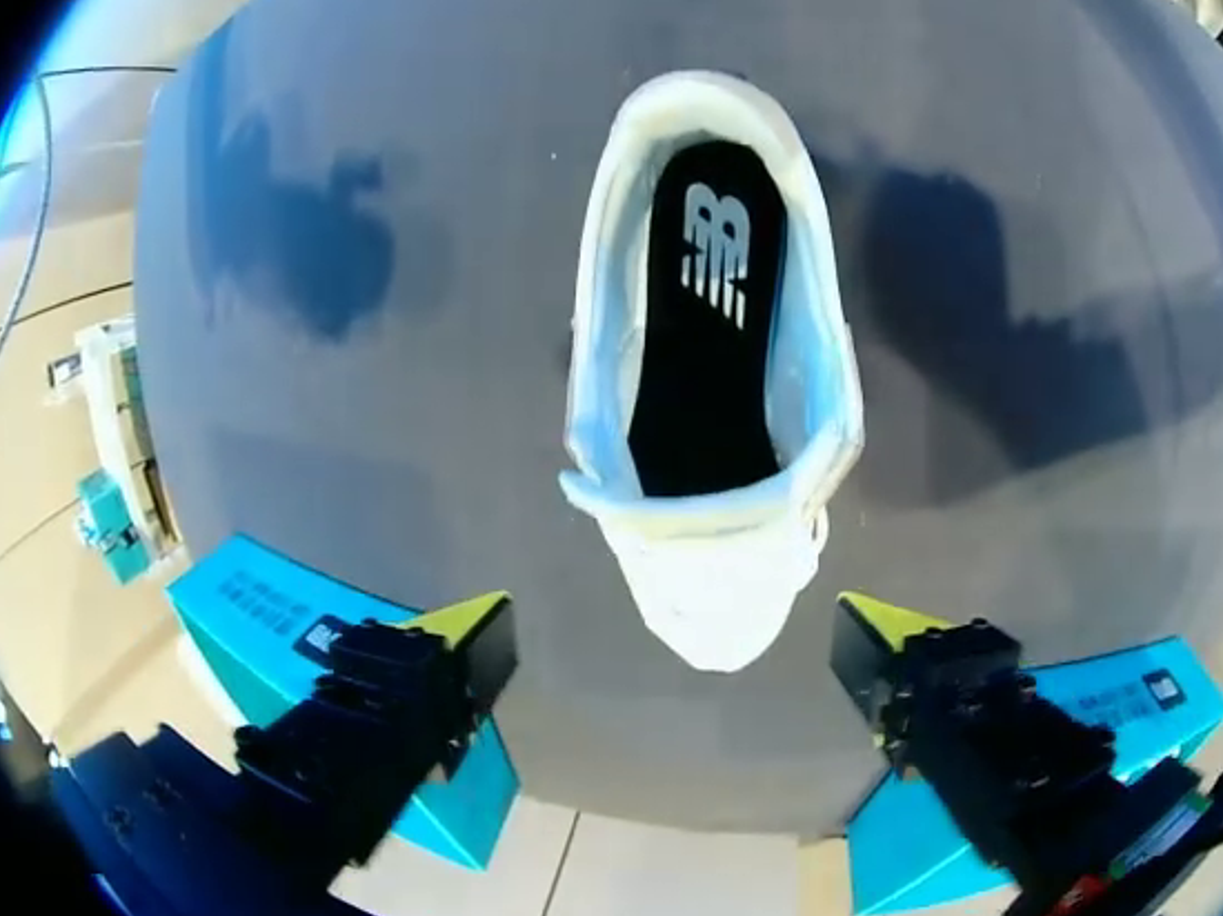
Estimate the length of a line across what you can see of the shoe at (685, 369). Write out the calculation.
Actual size ≈ 9.8 cm
Opposite edges: (572, 361), (858, 382)
Size in pixels = √((858 - 572)² + (382 - 361)²) = 287 px
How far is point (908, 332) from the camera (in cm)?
22.3
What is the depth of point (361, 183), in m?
0.23
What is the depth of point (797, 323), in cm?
16.6
